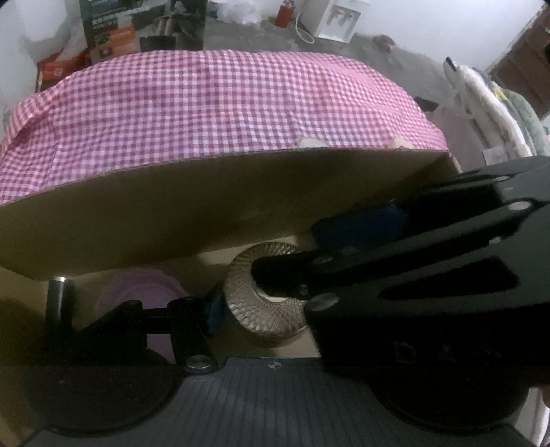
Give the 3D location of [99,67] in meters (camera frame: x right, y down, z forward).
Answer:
(-0.183, -0.165, 0.181)

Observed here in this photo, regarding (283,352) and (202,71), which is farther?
(202,71)

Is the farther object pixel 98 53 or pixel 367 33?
pixel 367 33

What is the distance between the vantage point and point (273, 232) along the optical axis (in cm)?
18.7

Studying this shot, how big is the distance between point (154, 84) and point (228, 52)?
9.5cm

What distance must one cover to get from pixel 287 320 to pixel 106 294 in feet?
0.402

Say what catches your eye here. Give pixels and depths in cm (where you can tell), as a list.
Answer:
- purple bowl (138,292): 15.3 cm
- cardboard box (206,213): 13.0 cm
- black cylinder (57,292)
- gold-lidded jar (244,306): 13.0 cm

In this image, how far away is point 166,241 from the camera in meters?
0.146

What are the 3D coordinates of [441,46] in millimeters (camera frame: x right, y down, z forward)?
(1367, -1508, 1417)

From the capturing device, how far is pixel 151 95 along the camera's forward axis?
0.207 metres

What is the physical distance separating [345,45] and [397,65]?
1.315 feet

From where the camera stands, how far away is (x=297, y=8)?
1082 mm

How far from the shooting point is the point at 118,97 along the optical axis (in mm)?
194

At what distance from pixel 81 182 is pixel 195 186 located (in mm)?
48

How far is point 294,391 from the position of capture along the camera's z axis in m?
0.052

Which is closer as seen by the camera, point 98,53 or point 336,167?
point 336,167

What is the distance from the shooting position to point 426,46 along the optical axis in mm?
1440

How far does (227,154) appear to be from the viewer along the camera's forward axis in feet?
0.305
